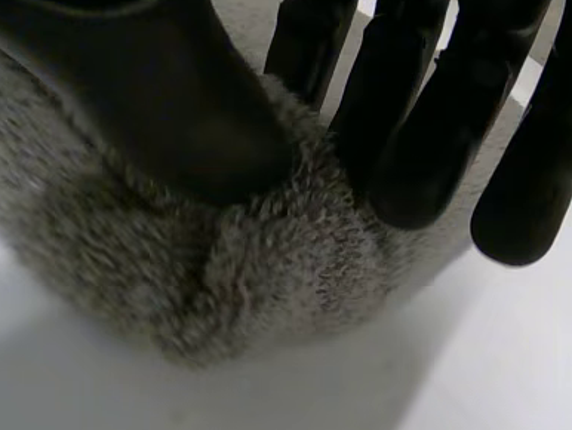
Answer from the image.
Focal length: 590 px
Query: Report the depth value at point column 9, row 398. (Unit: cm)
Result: Around 11.0 centimeters.
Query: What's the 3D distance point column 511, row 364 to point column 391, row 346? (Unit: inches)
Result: Around 1.9 inches.
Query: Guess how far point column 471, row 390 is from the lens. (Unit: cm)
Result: Around 16.5 centimeters.
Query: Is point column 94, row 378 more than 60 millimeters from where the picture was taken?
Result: Yep.
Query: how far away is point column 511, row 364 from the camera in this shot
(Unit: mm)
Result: Around 183 millimeters.
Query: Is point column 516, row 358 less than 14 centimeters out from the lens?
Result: Nope.
